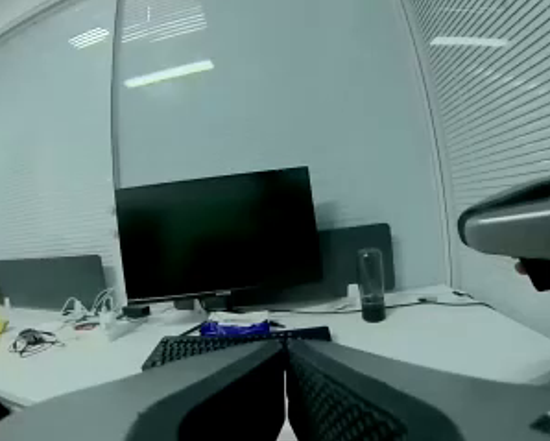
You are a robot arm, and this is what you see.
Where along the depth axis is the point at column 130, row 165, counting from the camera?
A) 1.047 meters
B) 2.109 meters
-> A)
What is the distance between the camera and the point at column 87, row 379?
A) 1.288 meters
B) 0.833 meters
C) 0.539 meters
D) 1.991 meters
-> C)
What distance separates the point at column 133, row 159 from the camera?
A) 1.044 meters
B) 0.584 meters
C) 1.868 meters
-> A)
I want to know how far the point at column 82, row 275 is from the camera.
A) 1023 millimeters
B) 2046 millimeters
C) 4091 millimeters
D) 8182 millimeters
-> A)
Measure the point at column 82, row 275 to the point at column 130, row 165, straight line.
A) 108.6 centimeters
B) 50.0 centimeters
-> B)
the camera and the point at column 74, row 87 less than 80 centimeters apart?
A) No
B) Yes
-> A)
